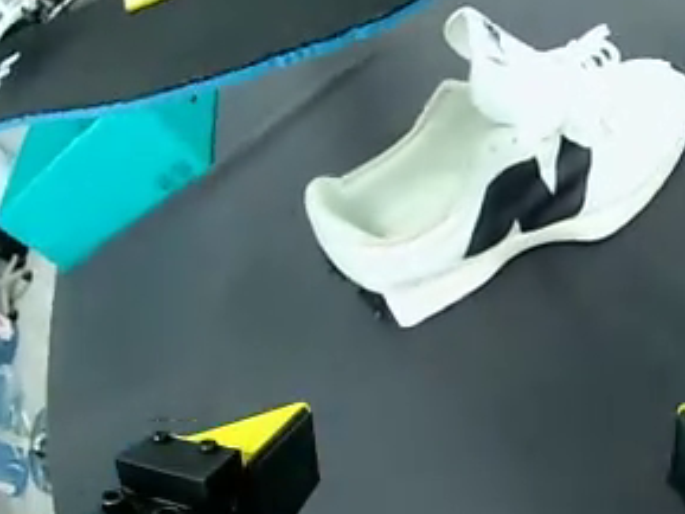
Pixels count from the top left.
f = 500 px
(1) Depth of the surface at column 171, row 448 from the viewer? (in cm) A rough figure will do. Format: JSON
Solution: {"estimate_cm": 8}
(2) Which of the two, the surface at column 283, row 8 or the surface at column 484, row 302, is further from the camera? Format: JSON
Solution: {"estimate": "surface at column 484, row 302"}
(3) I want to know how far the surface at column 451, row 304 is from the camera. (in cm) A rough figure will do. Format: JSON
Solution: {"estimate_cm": 35}
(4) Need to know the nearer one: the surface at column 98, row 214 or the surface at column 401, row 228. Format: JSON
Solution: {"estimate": "surface at column 401, row 228"}
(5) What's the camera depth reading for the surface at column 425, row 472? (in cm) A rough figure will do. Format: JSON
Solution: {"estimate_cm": 31}
